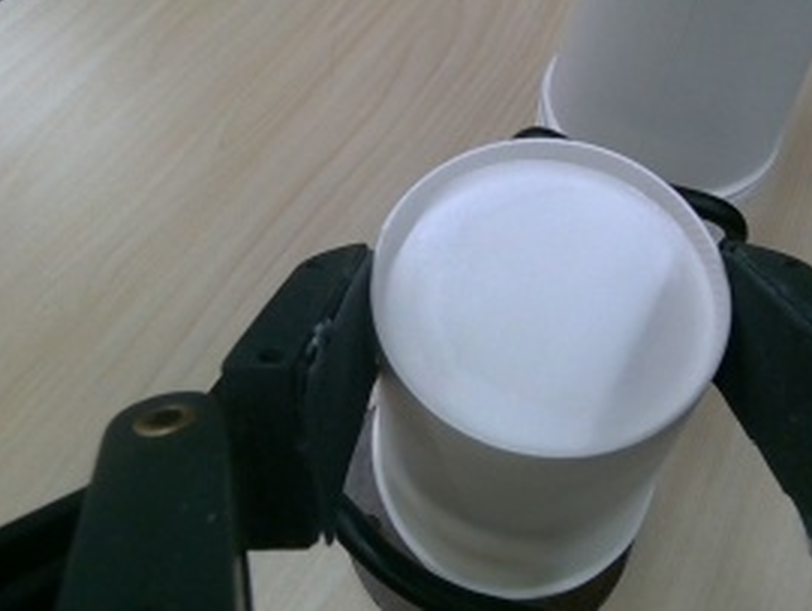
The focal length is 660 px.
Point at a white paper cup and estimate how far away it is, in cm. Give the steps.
Position in the image: (551, 284)
Opposite edges: (389, 368), (714, 368)
Size in pixels = 714 − 389 = 325 px
True size ≈ 4.3 cm
Depth = focal length × true size ÷ size in pixels = 660 × 4.3 ÷ 325 = 8.7 cm
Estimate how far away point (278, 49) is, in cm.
36.2
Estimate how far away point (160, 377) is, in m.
0.266
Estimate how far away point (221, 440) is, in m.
0.063
